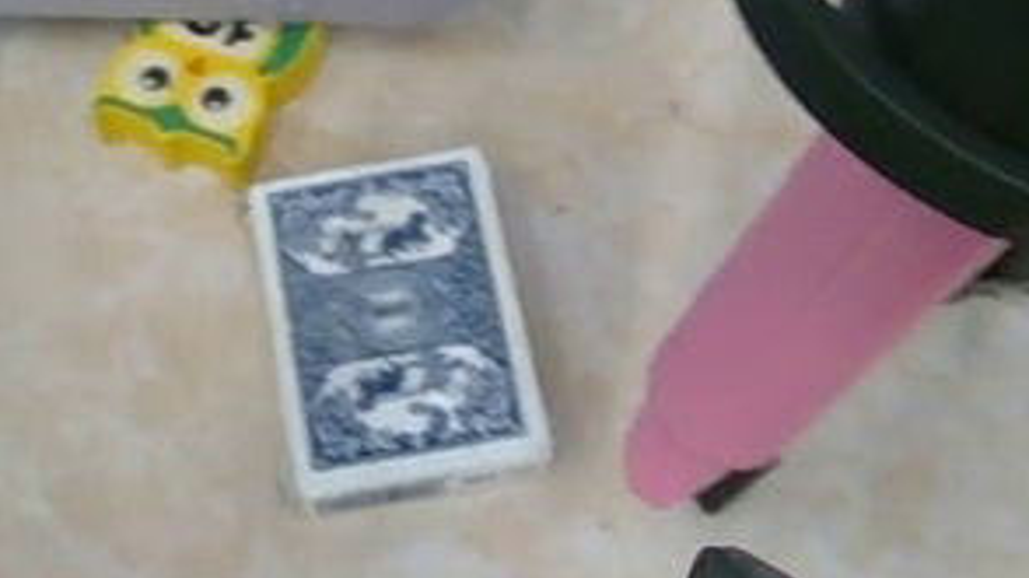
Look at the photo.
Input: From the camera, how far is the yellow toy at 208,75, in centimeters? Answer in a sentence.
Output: The estimated depth of the yellow toy at 208,75 from the camera is 42.7 cm.
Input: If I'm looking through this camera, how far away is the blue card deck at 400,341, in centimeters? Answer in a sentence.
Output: Along the camera's viewing axis, the blue card deck at 400,341 is 39.3 cm out.
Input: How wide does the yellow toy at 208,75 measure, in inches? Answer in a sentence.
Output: The yellow toy at 208,75 measures 2.0 in across.
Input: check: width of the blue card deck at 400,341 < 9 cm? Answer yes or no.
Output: yes
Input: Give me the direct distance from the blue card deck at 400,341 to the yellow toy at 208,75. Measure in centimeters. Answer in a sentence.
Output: From the blue card deck at 400,341 to the yellow toy at 208,75 it is 9.8 cm.
